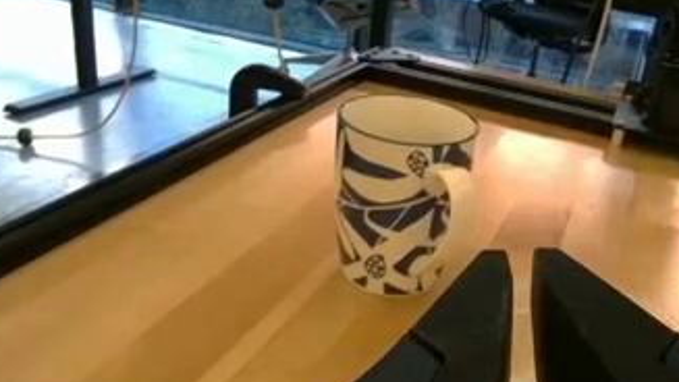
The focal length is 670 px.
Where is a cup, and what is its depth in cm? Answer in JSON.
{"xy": [395, 256], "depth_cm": 40.1}
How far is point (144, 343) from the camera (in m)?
0.344
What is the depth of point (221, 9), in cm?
331.6
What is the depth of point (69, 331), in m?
0.346
